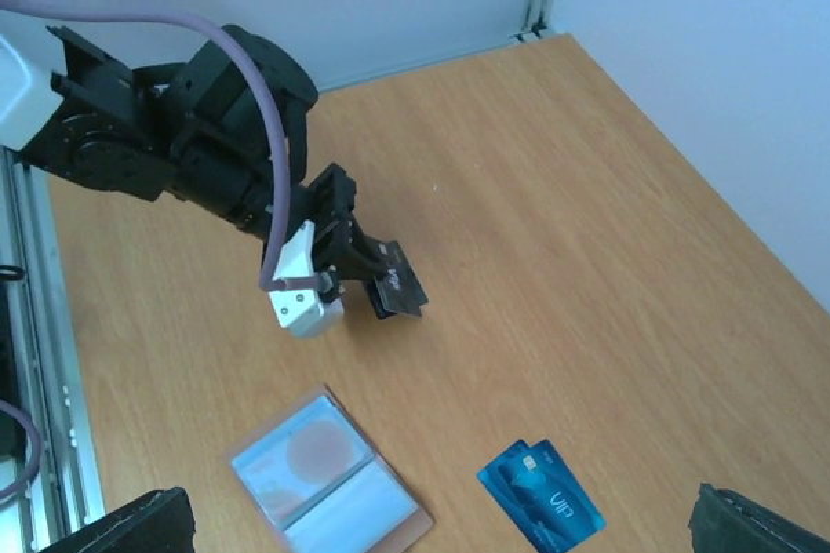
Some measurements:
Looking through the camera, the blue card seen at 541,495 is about forty-five centimetres away.
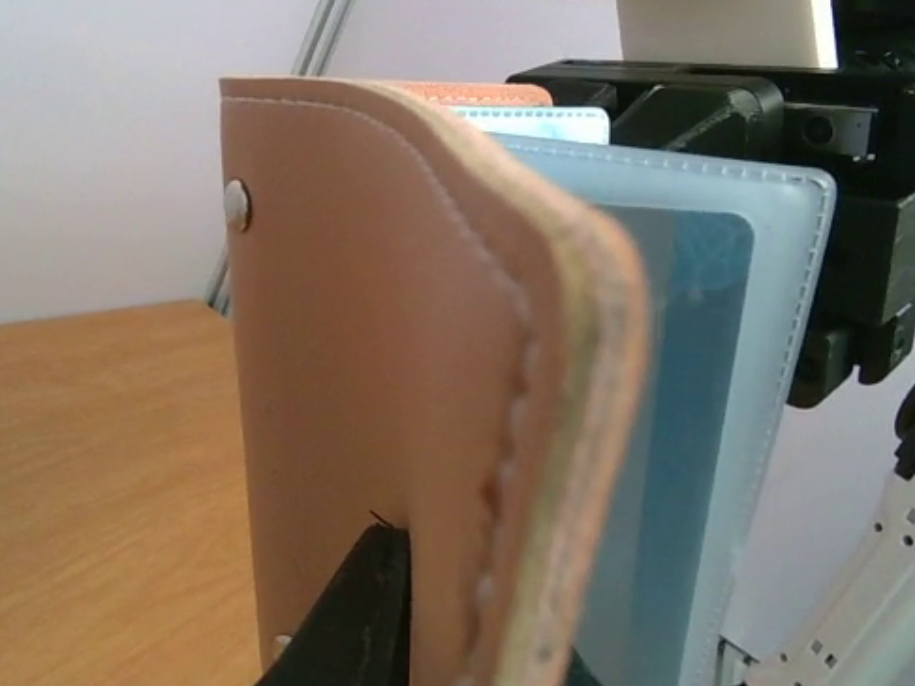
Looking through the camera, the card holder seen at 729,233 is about ten centimetres away.
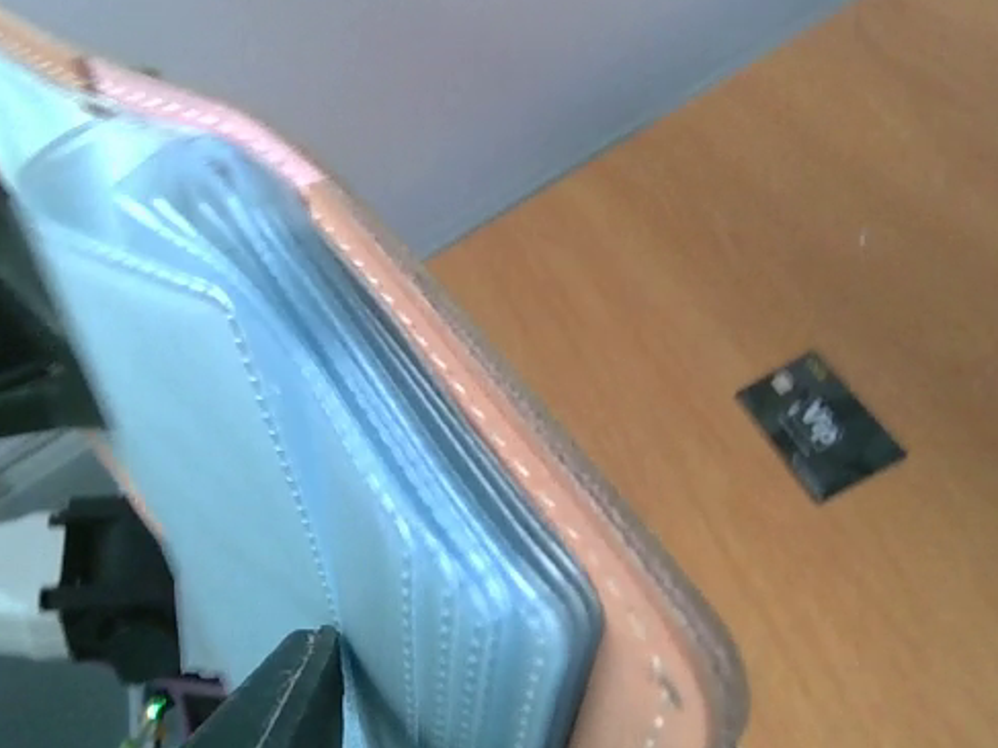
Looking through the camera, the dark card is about forty-five centimetres away.
